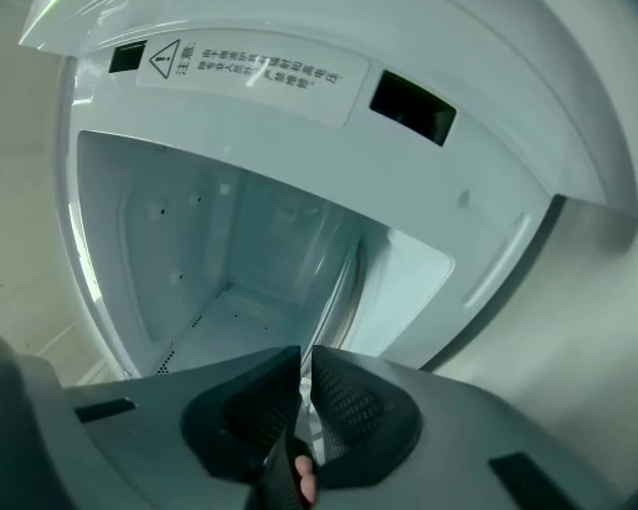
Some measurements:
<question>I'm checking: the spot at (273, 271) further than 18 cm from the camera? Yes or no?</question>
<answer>Yes</answer>
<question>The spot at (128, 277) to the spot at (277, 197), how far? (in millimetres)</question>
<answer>Around 231 mm</answer>
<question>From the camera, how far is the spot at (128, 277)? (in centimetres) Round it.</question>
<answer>Around 12 cm</answer>
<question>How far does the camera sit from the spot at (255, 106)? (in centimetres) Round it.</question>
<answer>Around 4 cm</answer>
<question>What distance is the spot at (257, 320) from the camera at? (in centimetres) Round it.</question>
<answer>Around 35 cm</answer>
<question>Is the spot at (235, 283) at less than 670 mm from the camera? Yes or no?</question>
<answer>Yes</answer>
